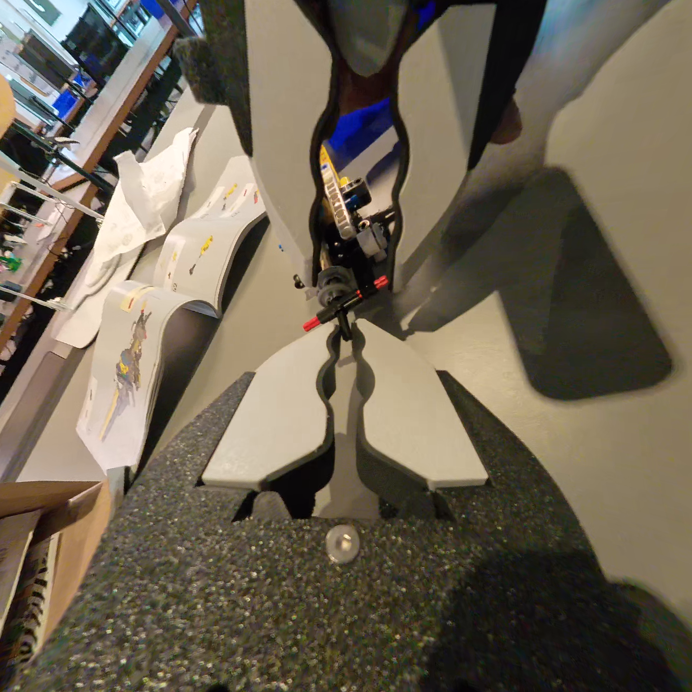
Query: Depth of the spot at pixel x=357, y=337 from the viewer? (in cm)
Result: 11.7 centimetres
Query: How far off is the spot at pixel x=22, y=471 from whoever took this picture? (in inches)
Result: 12.8 inches
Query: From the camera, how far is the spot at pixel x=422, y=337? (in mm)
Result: 157 millimetres
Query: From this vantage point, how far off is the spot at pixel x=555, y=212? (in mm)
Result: 147 millimetres
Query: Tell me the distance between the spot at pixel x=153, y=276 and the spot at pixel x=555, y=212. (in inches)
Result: 14.0 inches
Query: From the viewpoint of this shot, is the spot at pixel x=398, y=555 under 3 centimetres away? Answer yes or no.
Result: no
